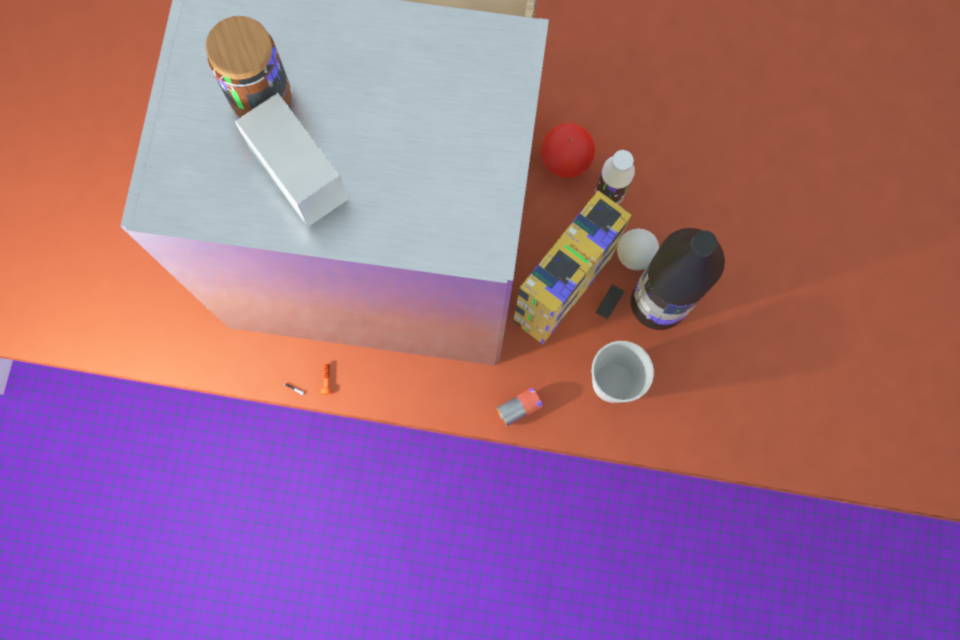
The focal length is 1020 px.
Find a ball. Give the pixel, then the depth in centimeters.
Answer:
(637,249), 151.8 centimeters

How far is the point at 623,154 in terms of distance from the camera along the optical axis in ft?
4.835

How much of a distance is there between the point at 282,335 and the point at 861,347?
0.882 m

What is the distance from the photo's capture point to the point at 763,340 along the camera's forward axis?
1.552m

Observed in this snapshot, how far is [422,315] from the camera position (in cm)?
127.5

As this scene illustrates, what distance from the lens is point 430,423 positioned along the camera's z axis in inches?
59.74

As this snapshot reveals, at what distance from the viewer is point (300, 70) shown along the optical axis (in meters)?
1.121

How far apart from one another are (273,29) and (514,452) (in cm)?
121.2

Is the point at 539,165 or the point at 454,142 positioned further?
the point at 539,165

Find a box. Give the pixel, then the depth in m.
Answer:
(292,159), 1.020 m

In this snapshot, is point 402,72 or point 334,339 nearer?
point 402,72

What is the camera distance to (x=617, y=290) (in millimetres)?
1553

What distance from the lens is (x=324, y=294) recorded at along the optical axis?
123.8 cm

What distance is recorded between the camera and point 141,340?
60.63 inches

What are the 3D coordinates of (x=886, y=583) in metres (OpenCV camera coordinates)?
(0.835, 0.541, 2.089)

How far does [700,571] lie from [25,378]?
1.474 meters

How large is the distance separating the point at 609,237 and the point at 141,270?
0.723 m

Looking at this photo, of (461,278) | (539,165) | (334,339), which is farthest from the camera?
(539,165)

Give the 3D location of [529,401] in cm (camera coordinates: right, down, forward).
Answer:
(7.3, 12.0, 149.4)
